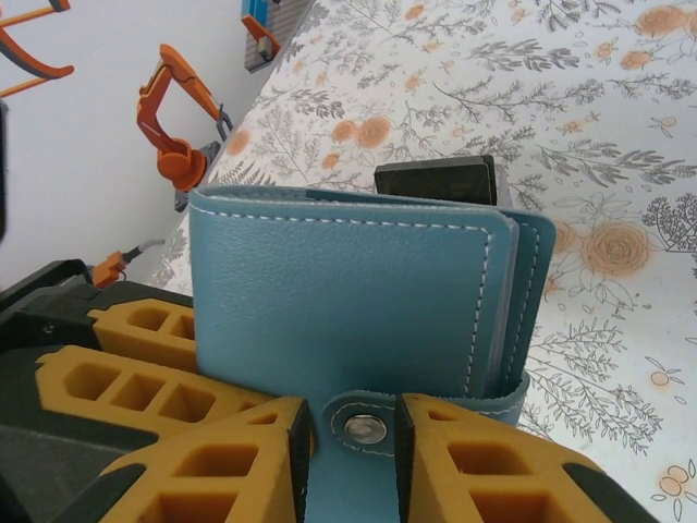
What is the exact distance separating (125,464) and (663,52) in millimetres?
428

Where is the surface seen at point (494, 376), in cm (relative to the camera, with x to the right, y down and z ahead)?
(3.4, 2.7, 10.0)

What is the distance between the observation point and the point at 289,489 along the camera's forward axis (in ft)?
0.226

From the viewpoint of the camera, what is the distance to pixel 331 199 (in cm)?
9.5

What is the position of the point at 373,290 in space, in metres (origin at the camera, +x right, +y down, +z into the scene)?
(0.005, 0.006, 0.088)

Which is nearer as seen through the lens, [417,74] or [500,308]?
[500,308]

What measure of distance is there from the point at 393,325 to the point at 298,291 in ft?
0.069

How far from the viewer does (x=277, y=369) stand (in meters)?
0.101

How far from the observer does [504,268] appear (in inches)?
3.22

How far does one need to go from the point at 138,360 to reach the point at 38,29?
1.772ft

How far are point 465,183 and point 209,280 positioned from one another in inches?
9.64

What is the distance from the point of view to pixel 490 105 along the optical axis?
0.394 m

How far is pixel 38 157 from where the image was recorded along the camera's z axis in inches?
20.16

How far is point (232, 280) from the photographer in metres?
0.093

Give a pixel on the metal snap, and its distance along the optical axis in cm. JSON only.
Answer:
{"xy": [366, 428], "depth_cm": 9.9}

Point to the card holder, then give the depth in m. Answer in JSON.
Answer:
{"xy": [338, 294], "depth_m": 0.090}

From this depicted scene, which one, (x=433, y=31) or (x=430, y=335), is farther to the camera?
(x=433, y=31)

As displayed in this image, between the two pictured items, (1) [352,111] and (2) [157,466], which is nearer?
(2) [157,466]

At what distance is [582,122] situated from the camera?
13.50 inches
